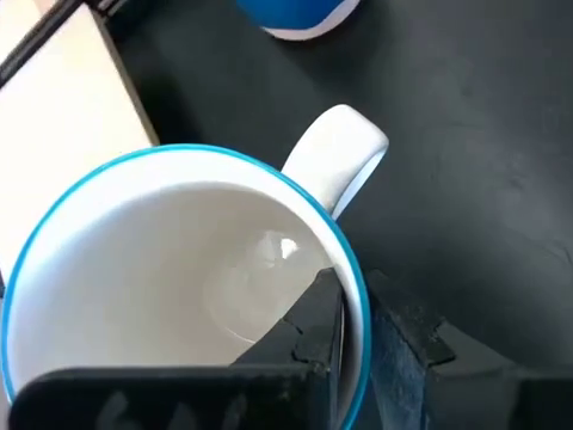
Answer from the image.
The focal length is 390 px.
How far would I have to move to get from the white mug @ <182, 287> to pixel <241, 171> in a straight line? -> Estimated: 6.2 cm.
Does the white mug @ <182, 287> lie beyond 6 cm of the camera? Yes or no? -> Yes.
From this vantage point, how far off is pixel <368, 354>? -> About 8.7 cm from the camera.
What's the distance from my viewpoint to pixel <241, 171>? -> Estimated at 10.7 cm.
